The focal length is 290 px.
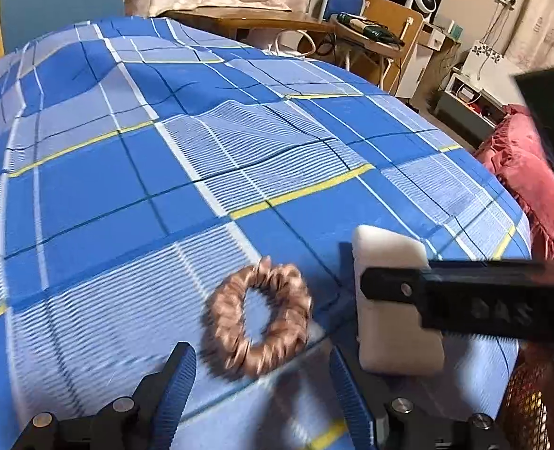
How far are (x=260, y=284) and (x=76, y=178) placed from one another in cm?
18.5

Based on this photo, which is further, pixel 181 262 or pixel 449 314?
pixel 181 262

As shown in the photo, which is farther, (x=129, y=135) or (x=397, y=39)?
(x=397, y=39)

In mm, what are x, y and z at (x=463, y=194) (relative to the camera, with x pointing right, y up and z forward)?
(234, 47, 311)

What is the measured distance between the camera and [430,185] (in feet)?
0.981

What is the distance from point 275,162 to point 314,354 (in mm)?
171

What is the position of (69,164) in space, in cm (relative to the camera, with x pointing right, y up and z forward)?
(-19.0, 6.4, 21.6)

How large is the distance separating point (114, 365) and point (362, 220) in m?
0.204

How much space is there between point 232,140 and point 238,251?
5.04 inches

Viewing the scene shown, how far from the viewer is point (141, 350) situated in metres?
0.131

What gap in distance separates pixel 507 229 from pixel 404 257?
9.89 inches

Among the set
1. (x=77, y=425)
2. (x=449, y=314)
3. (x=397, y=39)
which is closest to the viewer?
(x=77, y=425)

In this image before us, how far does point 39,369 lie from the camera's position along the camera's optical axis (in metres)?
0.106

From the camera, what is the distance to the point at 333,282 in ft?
0.601

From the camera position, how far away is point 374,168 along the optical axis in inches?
11.37

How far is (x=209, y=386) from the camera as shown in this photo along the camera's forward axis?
0.126 metres

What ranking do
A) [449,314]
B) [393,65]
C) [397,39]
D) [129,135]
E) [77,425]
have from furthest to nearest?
[393,65], [397,39], [129,135], [449,314], [77,425]

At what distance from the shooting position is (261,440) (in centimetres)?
11.1

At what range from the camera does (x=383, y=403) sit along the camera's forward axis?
0.071m

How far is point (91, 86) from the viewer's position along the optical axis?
31.9cm

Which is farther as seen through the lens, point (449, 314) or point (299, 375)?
point (299, 375)

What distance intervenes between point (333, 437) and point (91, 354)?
138 millimetres

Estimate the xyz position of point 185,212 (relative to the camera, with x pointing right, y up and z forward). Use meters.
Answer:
(-0.065, 0.010, 0.202)
